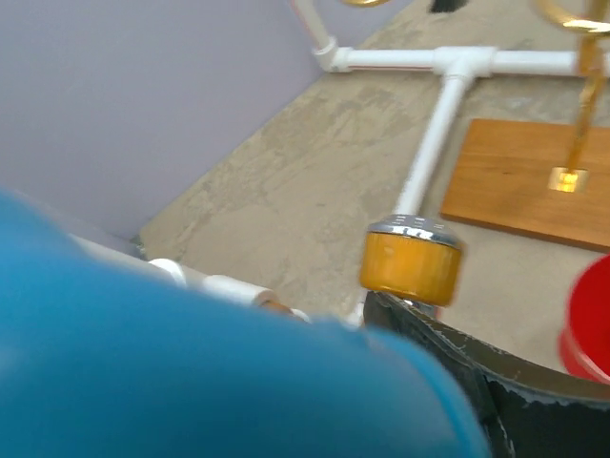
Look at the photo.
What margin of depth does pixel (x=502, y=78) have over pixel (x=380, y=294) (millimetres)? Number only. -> 363
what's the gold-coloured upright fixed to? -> a flat wooden board
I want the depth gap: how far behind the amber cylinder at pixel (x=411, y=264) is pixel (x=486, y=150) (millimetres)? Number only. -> 315
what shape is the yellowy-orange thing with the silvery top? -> it's a short, stubby cylinder.
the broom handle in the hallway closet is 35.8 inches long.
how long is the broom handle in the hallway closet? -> 35.8 inches
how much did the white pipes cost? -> i can't tell what the pipes cost from a photo.
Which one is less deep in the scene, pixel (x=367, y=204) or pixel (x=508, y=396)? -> pixel (x=508, y=396)
